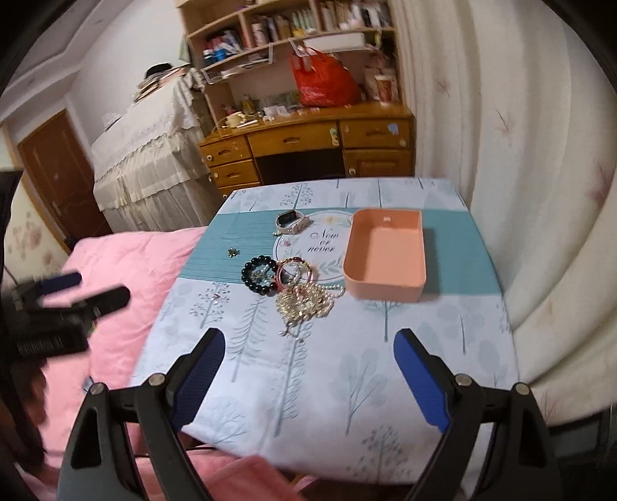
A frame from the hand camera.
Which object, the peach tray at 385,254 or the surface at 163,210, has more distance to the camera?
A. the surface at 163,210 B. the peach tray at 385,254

A

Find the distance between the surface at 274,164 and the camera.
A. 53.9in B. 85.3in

A

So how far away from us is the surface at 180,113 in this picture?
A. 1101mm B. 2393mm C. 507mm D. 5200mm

A

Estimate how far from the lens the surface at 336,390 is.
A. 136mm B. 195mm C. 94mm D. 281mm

D

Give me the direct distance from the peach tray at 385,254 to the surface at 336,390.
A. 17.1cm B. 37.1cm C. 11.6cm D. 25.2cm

D

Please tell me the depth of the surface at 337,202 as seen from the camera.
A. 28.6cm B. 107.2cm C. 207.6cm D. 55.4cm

D

